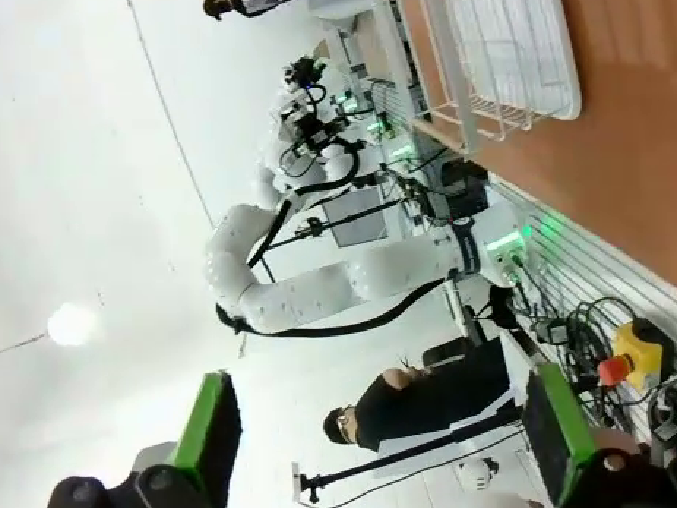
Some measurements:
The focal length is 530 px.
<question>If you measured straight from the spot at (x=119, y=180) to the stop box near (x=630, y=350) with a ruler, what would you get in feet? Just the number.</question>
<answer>16.1</answer>
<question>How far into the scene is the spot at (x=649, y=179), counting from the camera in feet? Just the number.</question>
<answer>1.4</answer>
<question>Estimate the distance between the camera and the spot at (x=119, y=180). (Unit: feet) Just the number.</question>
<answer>15.7</answer>
